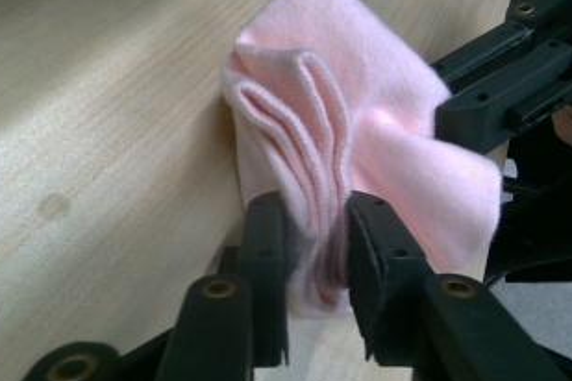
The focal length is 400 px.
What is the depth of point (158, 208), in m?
0.103
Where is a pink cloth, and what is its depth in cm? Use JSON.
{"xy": [334, 93], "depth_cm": 9.1}
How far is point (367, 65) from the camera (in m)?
0.109
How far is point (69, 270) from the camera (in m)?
0.087
